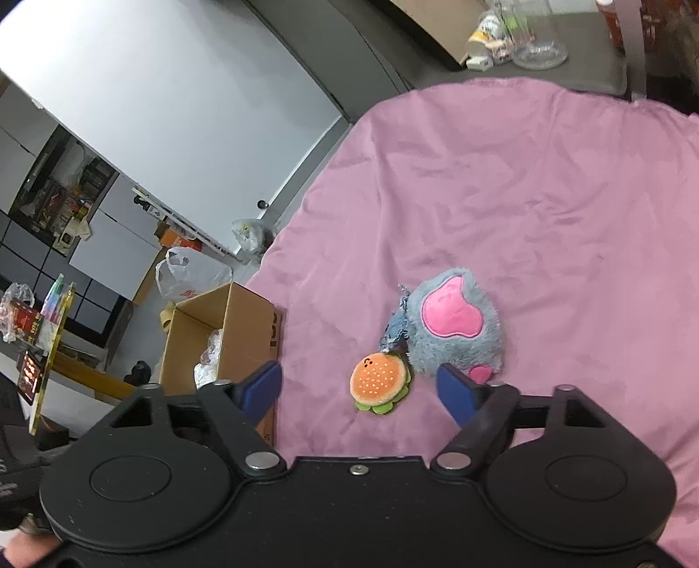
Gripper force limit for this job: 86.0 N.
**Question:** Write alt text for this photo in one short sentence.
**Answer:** A black gripper with blue pads reaches over soft toys on a cloth-covered surface, with an open cardboard box nearby.

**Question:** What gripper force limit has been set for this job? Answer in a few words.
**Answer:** 86.0 N

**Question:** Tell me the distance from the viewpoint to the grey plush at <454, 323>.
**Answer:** 22.6 centimeters or so.

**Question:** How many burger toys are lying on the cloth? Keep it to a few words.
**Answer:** Just one burger toy

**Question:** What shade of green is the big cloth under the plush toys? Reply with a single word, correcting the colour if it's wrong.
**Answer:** Pink

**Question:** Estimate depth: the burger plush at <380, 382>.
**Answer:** Its depth is about 29.0 centimeters.

